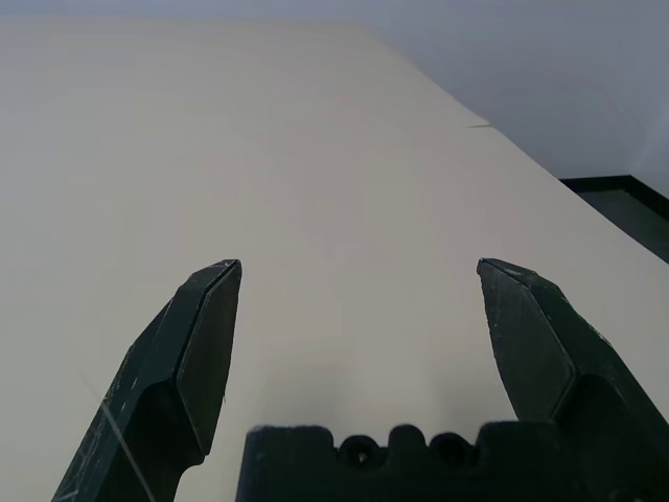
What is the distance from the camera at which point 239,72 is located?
551 mm

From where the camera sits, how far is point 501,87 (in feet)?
3.791

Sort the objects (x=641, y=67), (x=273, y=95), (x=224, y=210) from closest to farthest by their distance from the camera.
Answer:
(x=224, y=210)
(x=273, y=95)
(x=641, y=67)

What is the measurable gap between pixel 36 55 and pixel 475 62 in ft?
3.198

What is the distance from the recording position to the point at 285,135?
1.307ft

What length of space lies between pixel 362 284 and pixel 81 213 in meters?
0.203

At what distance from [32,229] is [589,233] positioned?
1.247ft

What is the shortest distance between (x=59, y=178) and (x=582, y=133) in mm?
1487

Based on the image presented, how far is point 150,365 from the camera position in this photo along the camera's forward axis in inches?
3.15

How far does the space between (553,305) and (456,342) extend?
124mm

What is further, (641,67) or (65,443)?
(641,67)

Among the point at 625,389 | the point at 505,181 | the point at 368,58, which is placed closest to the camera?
the point at 625,389

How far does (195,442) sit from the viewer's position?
89 mm

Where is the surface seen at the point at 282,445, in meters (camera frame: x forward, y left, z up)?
(0.059, 0.006, -0.028)

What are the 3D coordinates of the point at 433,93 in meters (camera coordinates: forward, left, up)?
(0.516, -0.132, 0.197)

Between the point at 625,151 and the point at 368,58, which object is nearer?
the point at 368,58

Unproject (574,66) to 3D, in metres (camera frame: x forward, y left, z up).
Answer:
(1.171, -0.707, 0.528)

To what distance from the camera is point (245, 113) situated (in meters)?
0.438

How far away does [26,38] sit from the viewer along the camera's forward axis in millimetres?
649

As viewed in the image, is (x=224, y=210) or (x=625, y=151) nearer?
(x=224, y=210)

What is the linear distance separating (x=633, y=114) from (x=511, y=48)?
22.80 inches

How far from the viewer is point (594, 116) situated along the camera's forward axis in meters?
1.300

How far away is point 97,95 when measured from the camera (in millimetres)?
465
